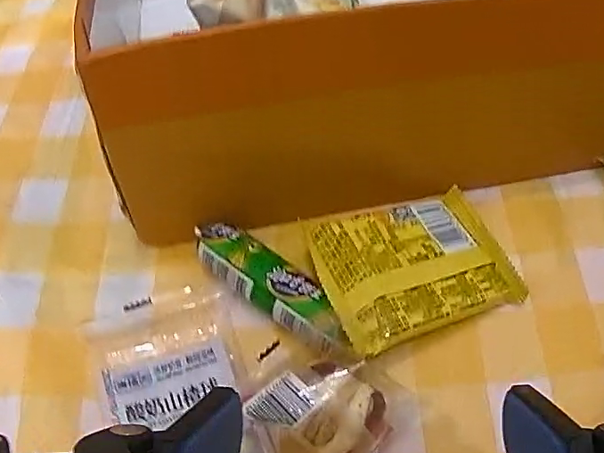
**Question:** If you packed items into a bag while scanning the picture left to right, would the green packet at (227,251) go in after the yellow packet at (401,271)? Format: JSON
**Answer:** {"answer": "no"}

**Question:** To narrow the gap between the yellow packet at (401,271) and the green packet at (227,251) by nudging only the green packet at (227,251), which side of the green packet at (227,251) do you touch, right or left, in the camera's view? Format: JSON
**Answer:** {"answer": "left"}

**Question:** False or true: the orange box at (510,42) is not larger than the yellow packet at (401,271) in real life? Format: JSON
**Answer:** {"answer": "false"}

